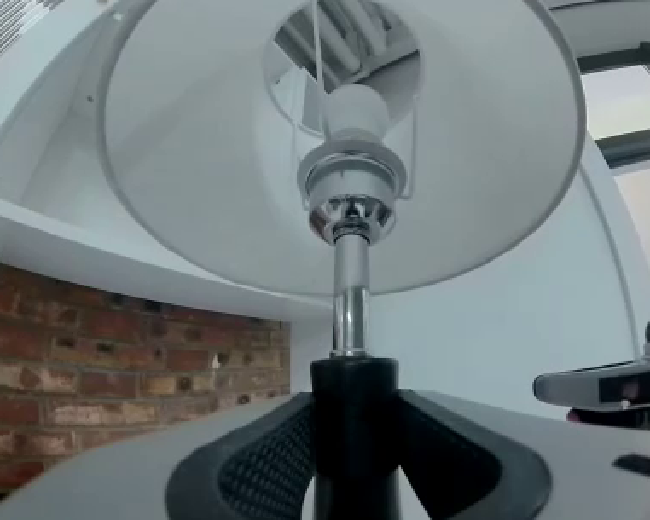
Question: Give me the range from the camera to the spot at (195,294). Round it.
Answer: About 41cm

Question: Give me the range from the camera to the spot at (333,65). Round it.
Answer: About 120cm

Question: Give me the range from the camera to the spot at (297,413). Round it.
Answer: About 8cm

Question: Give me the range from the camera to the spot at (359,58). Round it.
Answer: About 120cm

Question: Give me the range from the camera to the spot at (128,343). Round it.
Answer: About 46cm

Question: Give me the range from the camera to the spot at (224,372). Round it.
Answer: About 62cm

